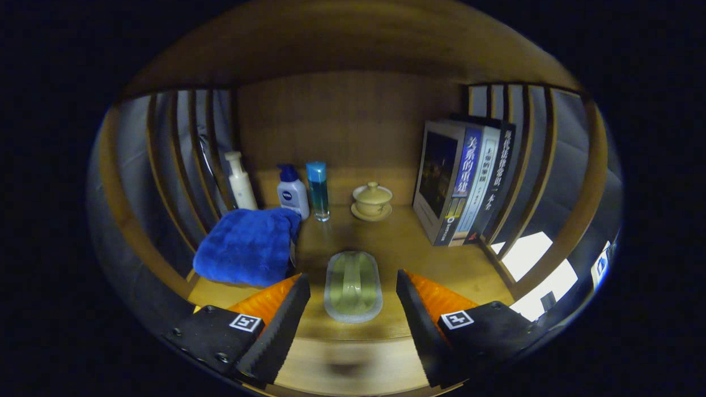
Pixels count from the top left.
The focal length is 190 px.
<question>Report the depth value at the lidded tea cup located at x=372, y=200.</question>
<answer>14.6 inches</answer>
<question>how far is it the folded blue towel located at x=248, y=247 to the wooden countertop located at x=405, y=247</question>
<answer>10.8 inches</answer>
<question>How far away does the cream pump bottle located at x=240, y=181 sit from the point where this was shot?</question>
<answer>13.9 inches</answer>
<question>Between the spot at x=336, y=167 and the folded blue towel located at x=248, y=247, which is at greater depth?</question>
<answer>the spot at x=336, y=167</answer>
<question>Could you estimate how far the wooden countertop located at x=405, y=247 is from the camera?</question>
<answer>12.9 inches</answer>
<question>Please report the distance between the lens and the spot at x=327, y=103.</question>
<answer>13.8 inches</answer>
<question>Out of the spot at x=337, y=157 and the spot at x=281, y=272, which one is the farther away?</question>
<answer>the spot at x=337, y=157</answer>
<question>Estimate depth: the spot at x=477, y=157.</question>
<answer>8.7 inches</answer>
